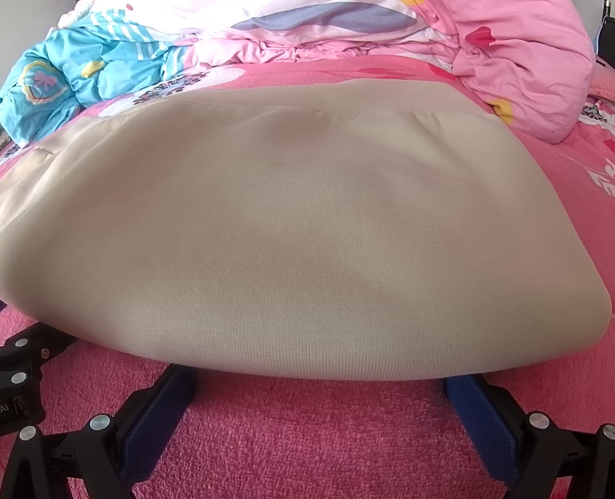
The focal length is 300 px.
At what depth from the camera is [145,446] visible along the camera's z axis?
0.068m

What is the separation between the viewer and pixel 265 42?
42.3cm

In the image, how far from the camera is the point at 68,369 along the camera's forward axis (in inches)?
4.20

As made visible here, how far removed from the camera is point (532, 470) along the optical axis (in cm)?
4.2

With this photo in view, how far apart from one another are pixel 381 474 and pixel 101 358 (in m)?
0.131

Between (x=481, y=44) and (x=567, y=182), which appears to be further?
(x=481, y=44)

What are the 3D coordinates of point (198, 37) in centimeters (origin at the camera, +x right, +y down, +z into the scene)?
(-19.9, -38.5, 42.5)

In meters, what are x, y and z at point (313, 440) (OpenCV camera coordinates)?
(0.001, 0.069, 0.095)

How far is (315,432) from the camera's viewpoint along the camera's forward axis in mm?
98

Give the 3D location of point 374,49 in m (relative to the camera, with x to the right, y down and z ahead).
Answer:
(0.102, -0.330, 0.412)

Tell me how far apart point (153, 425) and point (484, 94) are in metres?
0.455

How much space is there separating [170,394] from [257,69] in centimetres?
44.7

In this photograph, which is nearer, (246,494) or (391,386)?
(246,494)

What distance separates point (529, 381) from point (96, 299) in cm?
18.7

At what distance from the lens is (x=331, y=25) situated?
35.9 cm

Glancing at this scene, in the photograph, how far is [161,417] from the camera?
3.21 inches

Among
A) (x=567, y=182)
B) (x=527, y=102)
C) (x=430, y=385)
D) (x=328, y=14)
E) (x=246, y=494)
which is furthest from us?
(x=328, y=14)

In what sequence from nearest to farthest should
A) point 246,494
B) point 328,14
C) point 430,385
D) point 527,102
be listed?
point 246,494
point 430,385
point 527,102
point 328,14

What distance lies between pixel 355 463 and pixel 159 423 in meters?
0.070

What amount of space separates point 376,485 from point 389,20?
489 mm

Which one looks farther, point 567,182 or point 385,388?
point 567,182

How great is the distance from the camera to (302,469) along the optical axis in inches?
3.48

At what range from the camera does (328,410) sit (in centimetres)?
10.3
